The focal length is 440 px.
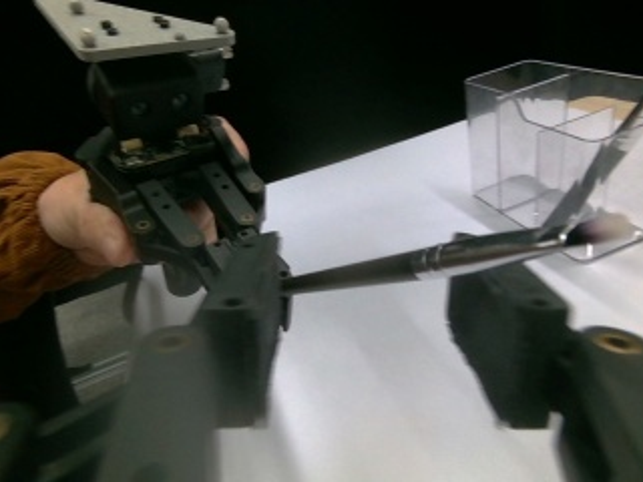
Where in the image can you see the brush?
[424, 264]

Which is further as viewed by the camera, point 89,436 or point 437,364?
point 437,364

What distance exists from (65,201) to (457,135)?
1.345ft

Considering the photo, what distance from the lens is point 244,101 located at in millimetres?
735

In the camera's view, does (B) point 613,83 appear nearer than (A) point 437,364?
No

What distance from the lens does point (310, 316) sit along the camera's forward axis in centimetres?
30.0

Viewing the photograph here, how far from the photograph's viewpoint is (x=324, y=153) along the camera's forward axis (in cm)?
81.2

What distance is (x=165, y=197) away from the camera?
0.189m

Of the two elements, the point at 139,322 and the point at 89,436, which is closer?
the point at 89,436

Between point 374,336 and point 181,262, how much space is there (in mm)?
138

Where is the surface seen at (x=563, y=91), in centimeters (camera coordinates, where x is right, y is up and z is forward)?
(17.3, 10.7, 30.7)

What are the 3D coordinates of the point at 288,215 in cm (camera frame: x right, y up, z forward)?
(-3.3, 2.5, 43.4)

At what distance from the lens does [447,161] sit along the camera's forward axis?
0.451m

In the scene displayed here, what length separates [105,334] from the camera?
4.866 ft

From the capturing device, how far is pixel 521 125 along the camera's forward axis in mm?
284

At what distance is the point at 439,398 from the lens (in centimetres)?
22.2

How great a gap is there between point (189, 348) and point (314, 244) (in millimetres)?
309

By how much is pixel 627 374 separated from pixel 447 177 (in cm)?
38.0
